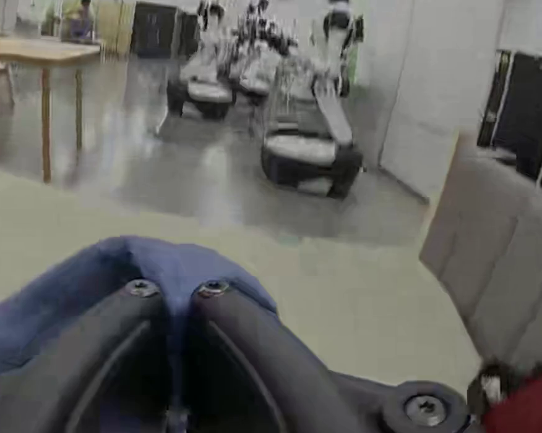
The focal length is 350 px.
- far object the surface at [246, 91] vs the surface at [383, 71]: the surface at [246, 91]
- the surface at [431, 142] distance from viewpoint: 8.5 ft
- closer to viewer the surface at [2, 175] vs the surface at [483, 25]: the surface at [2, 175]
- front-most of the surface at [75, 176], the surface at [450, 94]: the surface at [75, 176]
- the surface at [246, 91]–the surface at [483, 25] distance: 10.3 ft
